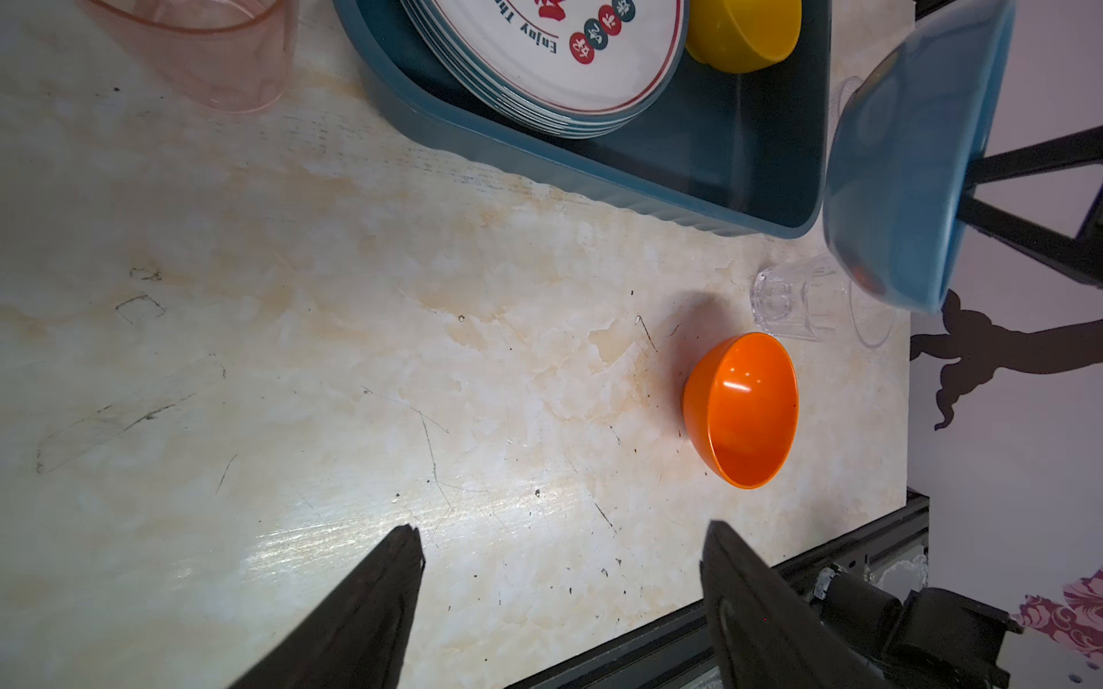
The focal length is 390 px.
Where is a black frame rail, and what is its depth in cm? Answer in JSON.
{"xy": [669, 648], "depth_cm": 32.8}
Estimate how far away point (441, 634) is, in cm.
23.7
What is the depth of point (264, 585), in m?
0.193
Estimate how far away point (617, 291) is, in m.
0.302
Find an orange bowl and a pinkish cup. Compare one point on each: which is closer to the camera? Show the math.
Orange bowl: pixel (743, 411), depth ≈ 33.9 cm
Pinkish cup: pixel (203, 47), depth ≈ 12.7 cm
Depths: 12.7 < 33.9
Answer: pinkish cup
